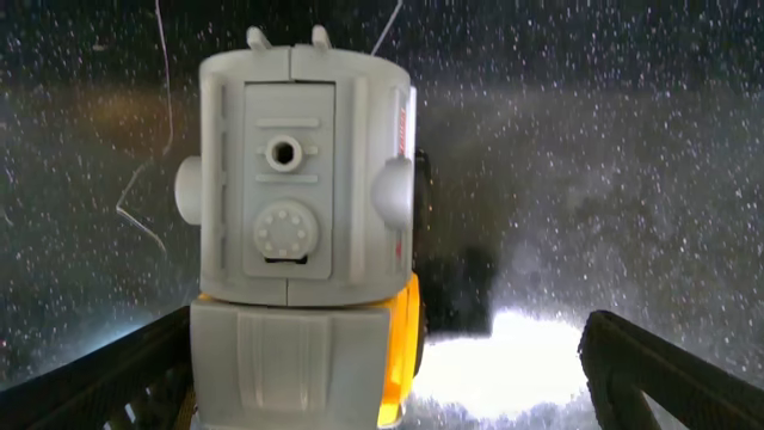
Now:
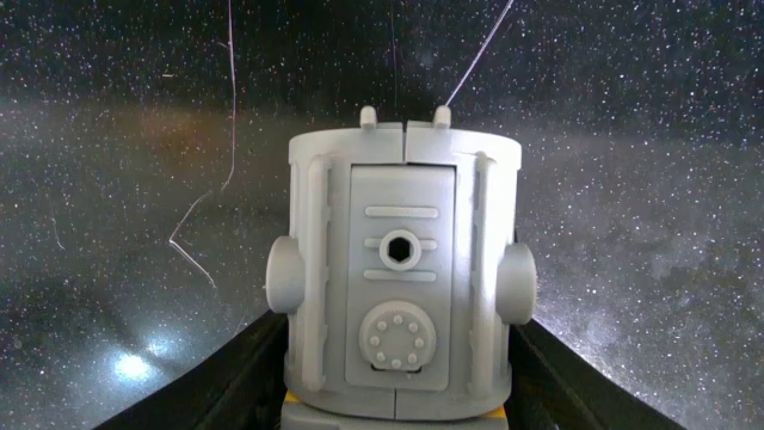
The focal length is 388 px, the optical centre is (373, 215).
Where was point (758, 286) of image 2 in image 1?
[659, 209]
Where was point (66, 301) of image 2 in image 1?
[20, 275]
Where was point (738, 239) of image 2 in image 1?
[640, 168]
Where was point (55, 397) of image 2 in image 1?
[19, 366]
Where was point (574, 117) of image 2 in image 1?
[488, 63]
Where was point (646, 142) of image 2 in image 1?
[555, 84]
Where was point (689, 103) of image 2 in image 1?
[591, 45]
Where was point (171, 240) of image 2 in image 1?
[118, 208]
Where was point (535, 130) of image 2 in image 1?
[453, 78]
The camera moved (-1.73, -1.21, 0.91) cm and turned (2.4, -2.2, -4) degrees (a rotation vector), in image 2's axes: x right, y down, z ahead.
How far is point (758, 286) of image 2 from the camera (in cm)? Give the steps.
Same point in image 1: (659, 209)
Lens distortion: small
Corrected for the turn = (659, 209) rotated by (-2.4, 2.2, 4) degrees = (682, 246)
Disparity in x = 682 - 758 = -76 px
Pixels from centre = 682 - 373 = 309 px
Depth = (focal length × move right - pixels from centre × move ahead) / disparity = (388 × (-1.73) - 309 × 0.91) / (-76) = (-671.24 - 281.19) / (-76) = -952.43 / (-76) = 12.5 cm
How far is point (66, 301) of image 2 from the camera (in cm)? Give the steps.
Same point in image 1: (20, 275)
Lens distortion: small
Corrected for the turn = (20, 275) rotated by (-2.4, 2.2, 4) degrees = (41, 266)
Disparity in y = 266 - 301 = -35 px
Pixels from centre = 266 - 215 = 51 px
Depth = (focal length × move down - pixels from centre × move ahead) / disparity = (388 × (-1.21) - 51 × 0.91) / (-35) = (-469.48 - 46.41) / (-35) = -515.89 / (-35) = 14.7 cm
